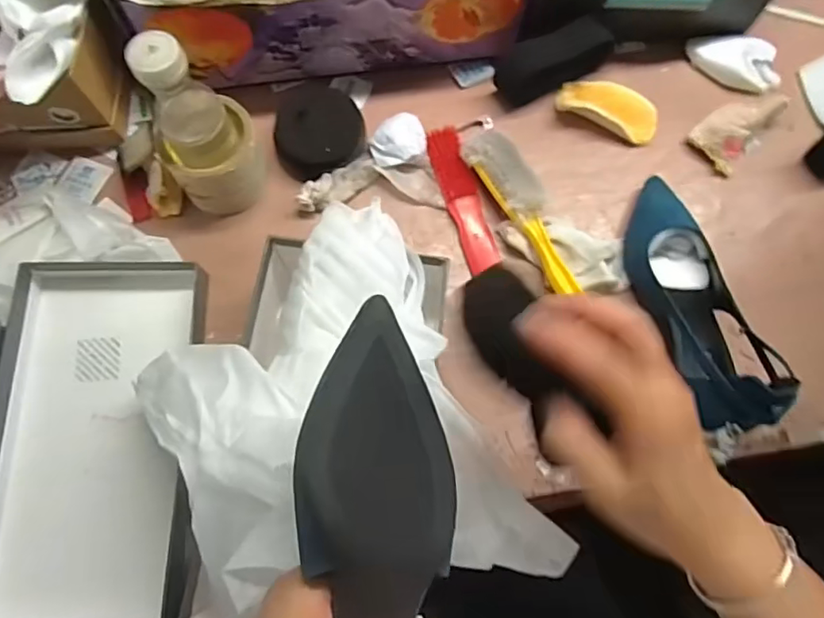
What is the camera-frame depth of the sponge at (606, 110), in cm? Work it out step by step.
Opposite edges: (562, 88), (656, 131)
Actual size parallel to the image plane ≈ 11.0 cm
Size in pixels = √((656 − 562)² + (131 − 88)²) = 103 px
Focal length ≈ 580 px
Depth = focal length × actual size ÷ size in pixels = 580 × 11.0 ÷ 103 = 61.9 cm
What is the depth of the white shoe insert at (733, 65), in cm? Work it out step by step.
Opposite edges: (686, 55), (776, 55)
Actual size parallel to the image plane ≈ 10.0 cm
Size in pixels = 776 − 686 = 90 px
Depth = focal length × actual size ÷ size in pixels = 580 × 10.0 ÷ 90 = 64.4 cm
